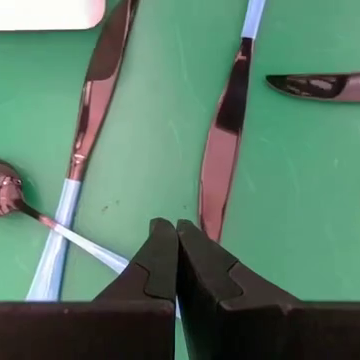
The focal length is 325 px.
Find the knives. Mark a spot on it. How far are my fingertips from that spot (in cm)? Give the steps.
Where the fingertips would meet: pixel (175, 240), depth ≈ 11.0 cm
Knives: pixel (229, 119), depth ≈ 19.3 cm
Ahead = object depth − fingertip depth = 19.3 − 11.0 = 8.3 cm
Right of the fingertips ≈ 4.0 cm
Down from the fingertips ≈ -5.7 cm
Total distance = √(ahead² + right² + down²) = √(8.3² + 4.0² + (-5.7)²) = 10.8 cm
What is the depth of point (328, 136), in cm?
19.0
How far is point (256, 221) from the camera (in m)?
0.183
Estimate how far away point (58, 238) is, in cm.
18.5
